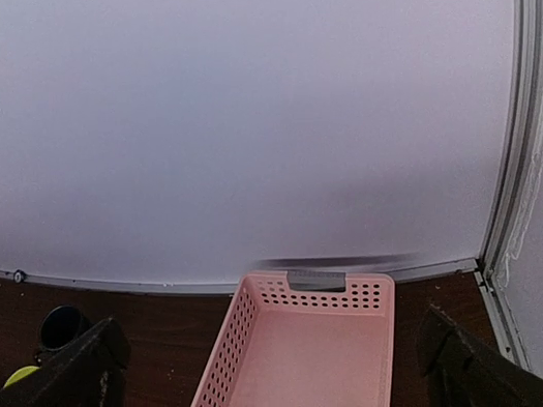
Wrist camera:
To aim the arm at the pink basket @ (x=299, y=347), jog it 1.6 inches to the right and 13.1 inches down.
